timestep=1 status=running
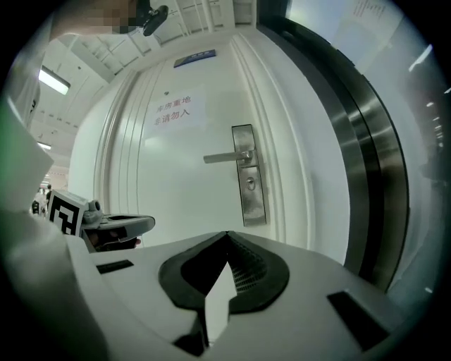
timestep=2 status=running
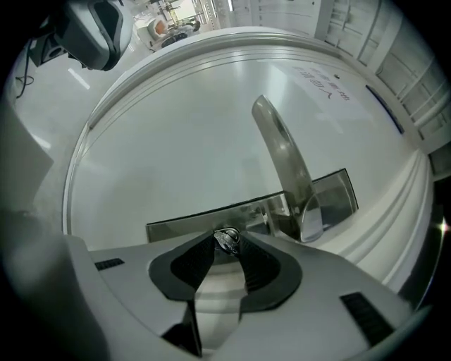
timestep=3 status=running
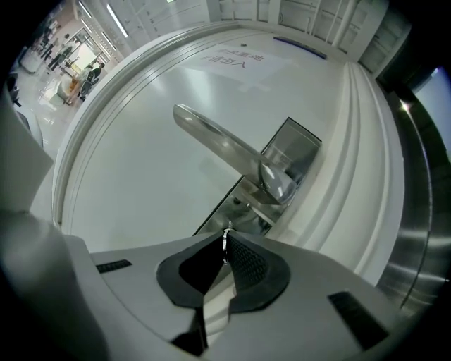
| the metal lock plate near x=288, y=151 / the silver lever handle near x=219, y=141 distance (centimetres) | 10.8 |
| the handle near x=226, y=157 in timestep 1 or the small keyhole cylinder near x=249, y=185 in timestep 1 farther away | small keyhole cylinder |
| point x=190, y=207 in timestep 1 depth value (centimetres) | 34.1 |
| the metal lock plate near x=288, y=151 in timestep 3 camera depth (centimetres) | 13.5 |
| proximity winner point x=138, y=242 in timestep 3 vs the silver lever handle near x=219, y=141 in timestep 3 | silver lever handle near x=219, y=141 in timestep 3 |
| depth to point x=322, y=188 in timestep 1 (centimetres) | 24.7 |
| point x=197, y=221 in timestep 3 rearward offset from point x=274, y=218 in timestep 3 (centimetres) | 2.2 |
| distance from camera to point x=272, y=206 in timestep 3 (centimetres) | 11.3 |
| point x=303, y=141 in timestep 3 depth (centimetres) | 13.5 |
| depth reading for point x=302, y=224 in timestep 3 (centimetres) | 9.8 |
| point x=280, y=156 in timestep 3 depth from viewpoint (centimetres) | 13.5 |
